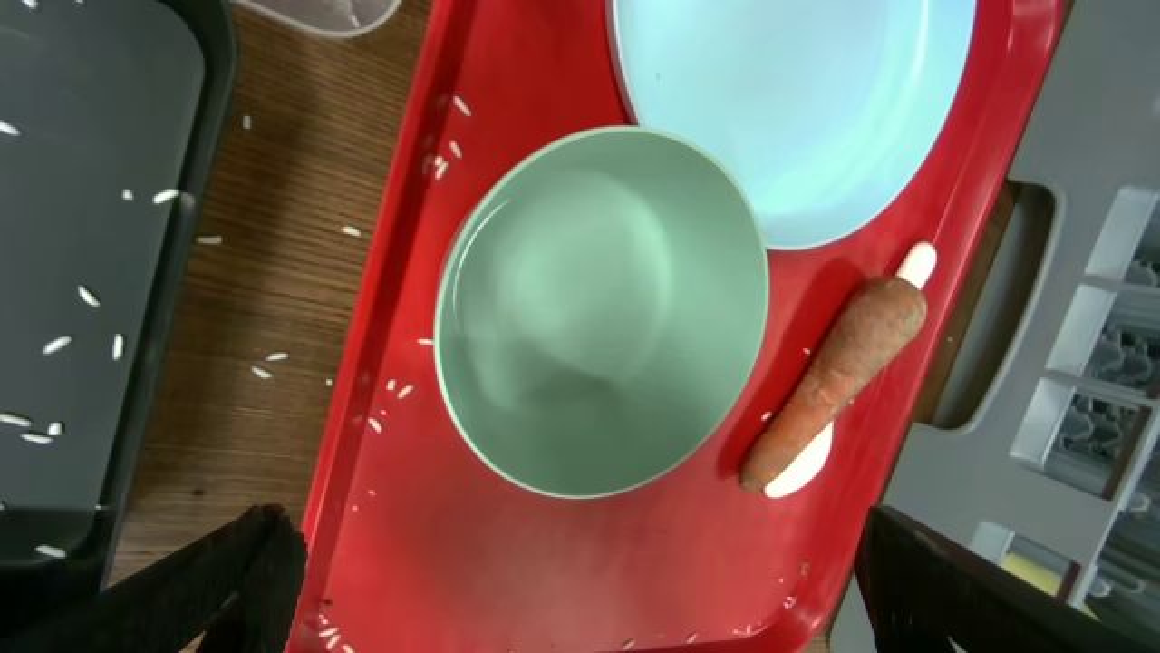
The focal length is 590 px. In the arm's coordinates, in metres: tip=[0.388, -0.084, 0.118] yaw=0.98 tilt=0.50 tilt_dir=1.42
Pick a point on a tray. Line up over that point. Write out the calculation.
Tray: pixel (461, 565)
Where the gripper would land: (441, 373)
Offset right in the picture ≈ 0.014 m
Offset up in the picture ≈ -0.096 m
Picture right, in the arm's axes = (cos(yaw), sin(yaw)) = (cos(0.98), sin(0.98)) = (0.557, 0.830)
Picture up, in the arm's axes = (-sin(yaw), cos(yaw)) = (-0.830, 0.557)
Move = offset right × picture right + offset up × picture up = 0.014 × (0.557, 0.830) + (-0.096) × (-0.830, 0.557) = (0.087, -0.042) m
Goal = tip + move = (0.388, -0.084) + (0.087, -0.042) = (0.475, -0.126) m
Distance to move = √(0.087² + (-0.042)²) = 0.097 m
Lined up to begin with (within 0.02 m)? 0.097 ≥ 0.02, so no
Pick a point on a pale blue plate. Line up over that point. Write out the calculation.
Pale blue plate: pixel (803, 84)
Where the gripper would land: (441, 373)
Offset right in the picture ≈ 0.167 m
Offset up in the picture ≈ 0.098 m
Picture right, in the arm's axes = (cos(yaw), sin(yaw)) = (cos(0.98), sin(0.98)) = (0.557, 0.830)
Picture up, in the arm's axes = (-sin(yaw), cos(yaw)) = (-0.830, 0.557)
Move = offset right × picture right + offset up × picture up = 0.167 × (0.557, 0.830) + 0.098 × (-0.830, 0.557) = (0.012, 0.193) m
Goal = tip + move = (0.388, -0.084) + (0.012, 0.193) = (0.400, 0.109) m
Distance to move = √(0.012² + 0.193²) = 0.193 m
Lined up to begin with (within 0.02 m)? 0.193 ≥ 0.02, so no
